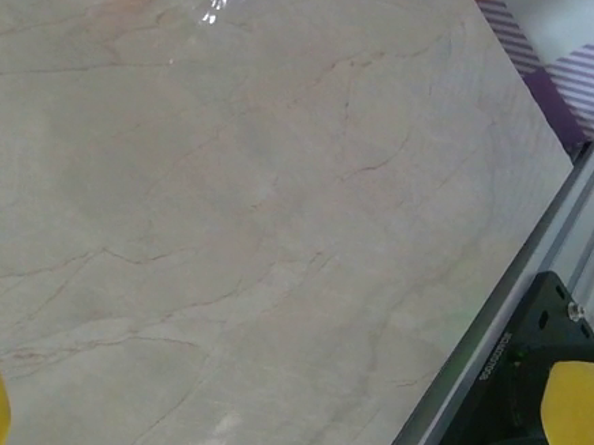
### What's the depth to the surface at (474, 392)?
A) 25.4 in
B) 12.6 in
B) 12.6 in

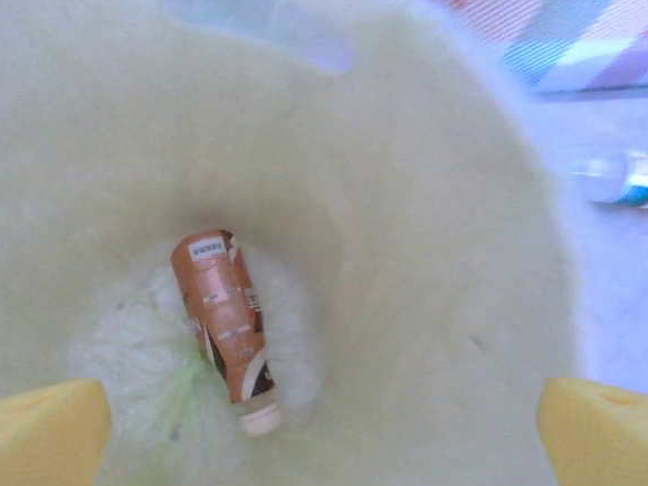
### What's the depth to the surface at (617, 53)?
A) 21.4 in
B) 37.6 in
A) 21.4 in

